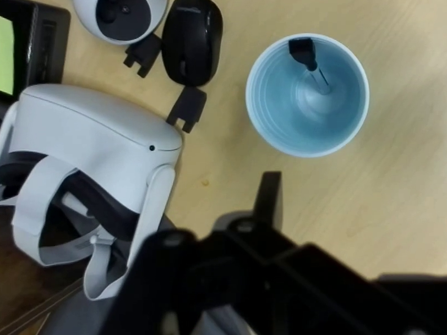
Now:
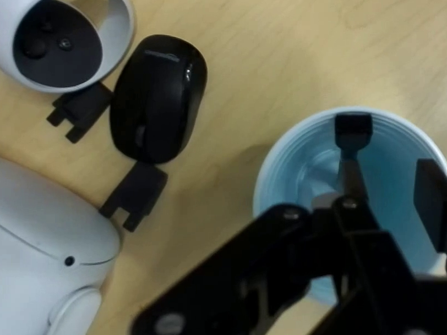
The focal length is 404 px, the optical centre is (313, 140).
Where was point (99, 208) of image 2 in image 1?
[165, 119]
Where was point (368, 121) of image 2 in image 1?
[310, 43]
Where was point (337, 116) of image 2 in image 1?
[289, 42]
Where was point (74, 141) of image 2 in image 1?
[143, 76]
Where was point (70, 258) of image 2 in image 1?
[152, 146]
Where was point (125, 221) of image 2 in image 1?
[183, 126]
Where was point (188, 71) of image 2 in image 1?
[208, 18]
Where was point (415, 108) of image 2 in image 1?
[377, 25]
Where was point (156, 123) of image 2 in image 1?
[192, 58]
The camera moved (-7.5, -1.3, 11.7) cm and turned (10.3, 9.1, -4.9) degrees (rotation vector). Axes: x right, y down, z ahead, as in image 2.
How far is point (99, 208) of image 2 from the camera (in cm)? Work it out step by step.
In image 1: (165, 119)
Lens distortion: small
Corrected for the turn = (165, 119) rotated by (-10.3, -9.1, 4.9) degrees = (86, 177)
Parallax in y = 177 - 208 = -31 px
Pixels from centre = 177 - 140 = 37 px
Depth = (focal length × move down - pixels from centre × move ahead) / parallax = (404 × (-1.3) - 37 × 11.7) / (-31) = (-525.2 - 432.9) / (-31) = -958.1 / (-31) = 30.9 cm
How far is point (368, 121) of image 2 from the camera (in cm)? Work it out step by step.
In image 1: (310, 43)
Lens distortion: small
Corrected for the turn = (310, 43) rotated by (-10.3, -9.1, 4.9) degrees = (251, 114)
Parallax in x = 251 - 368 = -117 px
Pixels from centre = 251 - 313 = -62 px
Depth = (focal length × move right - pixels from centre × move ahead) / parallax = (404 × (-7.5) - (-62) × 11.7) / (-117) = (-3030 - (-725.4)) / (-117) = -2304.6 / (-117) = 19.7 cm
